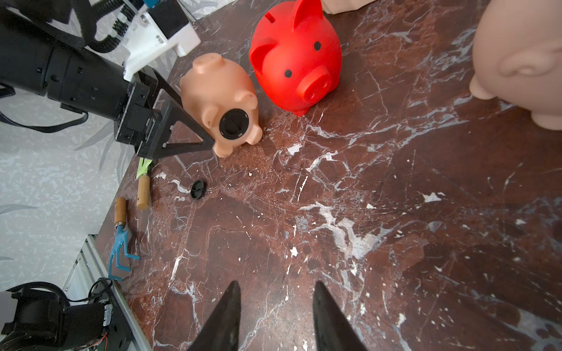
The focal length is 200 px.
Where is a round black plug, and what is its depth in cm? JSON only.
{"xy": [233, 123], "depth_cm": 28.0}
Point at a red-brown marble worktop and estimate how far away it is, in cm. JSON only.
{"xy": [395, 212], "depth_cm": 18.7}
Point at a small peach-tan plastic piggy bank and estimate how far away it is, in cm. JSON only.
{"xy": [218, 91], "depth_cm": 25.4}
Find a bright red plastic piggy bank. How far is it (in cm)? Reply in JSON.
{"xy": [296, 57], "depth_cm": 19.8}
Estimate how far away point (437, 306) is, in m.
0.153
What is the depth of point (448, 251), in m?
0.159
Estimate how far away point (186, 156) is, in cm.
42.1
